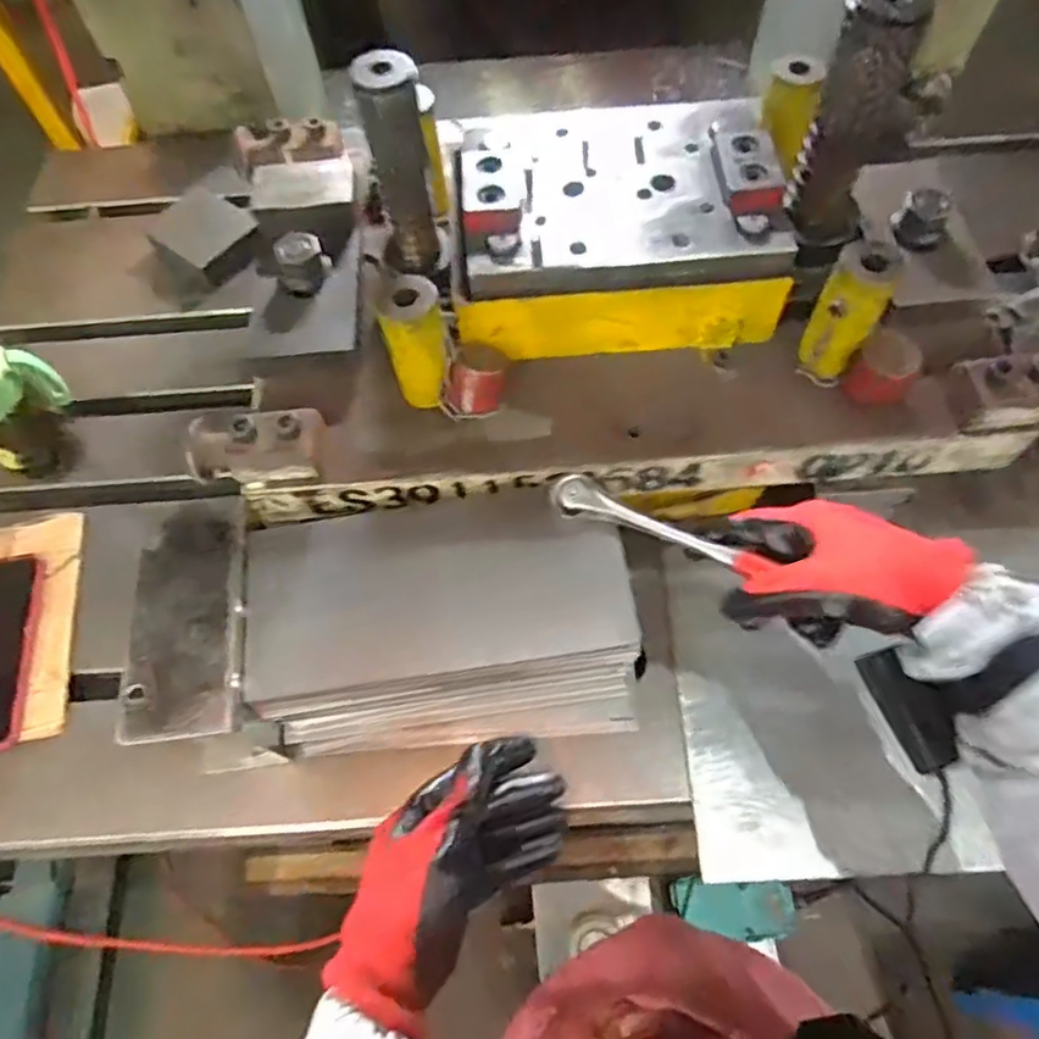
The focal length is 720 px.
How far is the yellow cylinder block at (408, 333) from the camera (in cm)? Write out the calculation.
Edges: (398, 274), (433, 409)
True size ≈ 9.7 cm
Apparent size = √((433 - 398)² + (409 - 274)²) = 139 px
Depth = focal length × true size / apparent size = 720 × 9.7 / 139 = 50.2 cm
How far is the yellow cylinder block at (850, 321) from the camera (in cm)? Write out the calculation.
Edges: (884, 242), (814, 382)
True size ≈ 10.8 cm
Apparent size = √((884 - 814)² + (382 - 242)²) = 157 px
Depth = focal length × true size / apparent size = 720 × 10.8 / 157 = 49.5 cm
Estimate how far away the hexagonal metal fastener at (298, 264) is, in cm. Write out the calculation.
Edges: (301, 231), (301, 297)
True size ≈ 5.2 cm
Apparent size = 297 - 231 = 66 px
Depth = focal length × true size / apparent size = 720 × 5.2 / 66 = 56.7 cm
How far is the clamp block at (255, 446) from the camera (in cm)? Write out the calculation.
Edges: (184, 448), (320, 444)
True size ≈ 9.4 cm
Apparent size = √((320 - 184)² + (448 - 444)²) = 136 px
Depth = focal length × true size / apparent size = 720 × 9.4 / 136 = 49.8 cm
